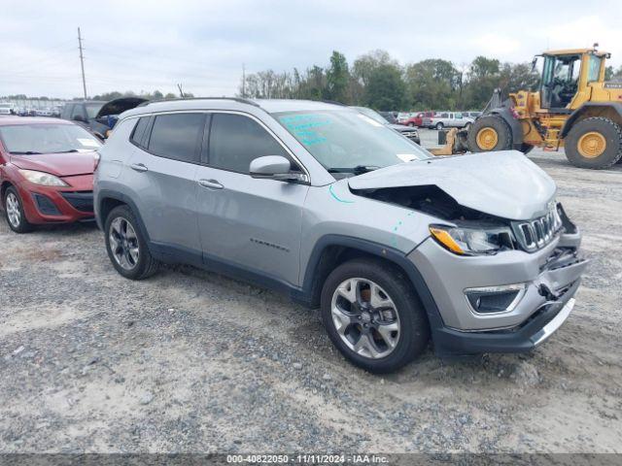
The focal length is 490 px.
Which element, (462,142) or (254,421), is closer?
(254,421)

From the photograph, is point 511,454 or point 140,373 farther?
point 140,373

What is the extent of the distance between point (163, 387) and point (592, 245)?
540cm

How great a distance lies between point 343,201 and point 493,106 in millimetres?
14242

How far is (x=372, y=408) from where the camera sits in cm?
298

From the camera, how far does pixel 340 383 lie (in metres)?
3.22

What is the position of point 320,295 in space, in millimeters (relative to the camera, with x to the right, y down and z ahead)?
(67, 456, 3553)

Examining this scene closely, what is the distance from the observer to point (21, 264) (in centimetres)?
574

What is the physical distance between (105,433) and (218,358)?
0.94 m

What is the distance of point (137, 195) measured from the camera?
4.67 metres

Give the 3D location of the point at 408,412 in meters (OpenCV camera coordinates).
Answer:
(0.59, 1.08, 2.94)

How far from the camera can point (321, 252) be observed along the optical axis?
3346 mm

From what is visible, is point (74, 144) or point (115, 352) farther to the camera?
point (74, 144)

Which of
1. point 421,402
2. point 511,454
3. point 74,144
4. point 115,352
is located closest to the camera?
point 511,454

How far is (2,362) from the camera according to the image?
11.6ft

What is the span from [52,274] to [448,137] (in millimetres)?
13645

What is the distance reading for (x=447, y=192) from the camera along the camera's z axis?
293 cm

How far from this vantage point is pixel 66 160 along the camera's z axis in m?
7.12

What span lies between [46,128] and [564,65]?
13.6 m

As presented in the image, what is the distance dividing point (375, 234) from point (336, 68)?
6375 cm

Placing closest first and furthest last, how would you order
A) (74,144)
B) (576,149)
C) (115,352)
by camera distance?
(115,352) < (74,144) < (576,149)

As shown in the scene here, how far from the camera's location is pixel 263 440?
8.88 ft

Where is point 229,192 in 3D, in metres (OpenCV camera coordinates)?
(-0.64, -0.32, 3.87)
